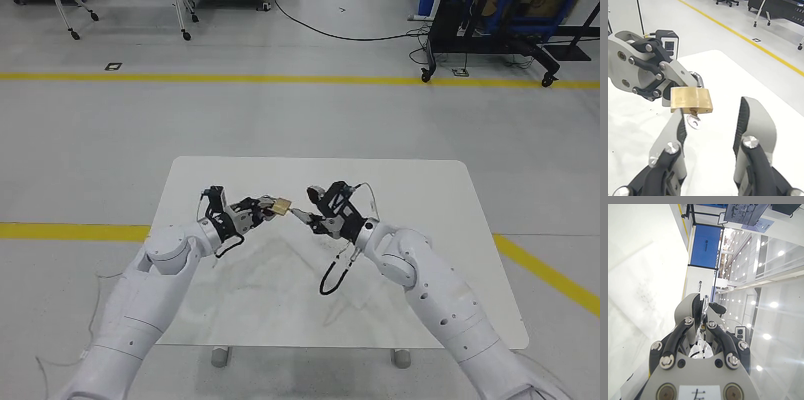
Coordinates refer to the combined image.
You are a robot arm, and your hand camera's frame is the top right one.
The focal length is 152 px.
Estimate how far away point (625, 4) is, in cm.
166.5
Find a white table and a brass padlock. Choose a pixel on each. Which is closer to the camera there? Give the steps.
White table: pixel (785, 127), depth ≈ 38.7 cm
Brass padlock: pixel (691, 99), depth ≈ 17.4 cm
Compare the depths: 17.4 < 38.7
Answer: brass padlock
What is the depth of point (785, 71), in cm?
190.4
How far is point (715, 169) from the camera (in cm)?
30.4
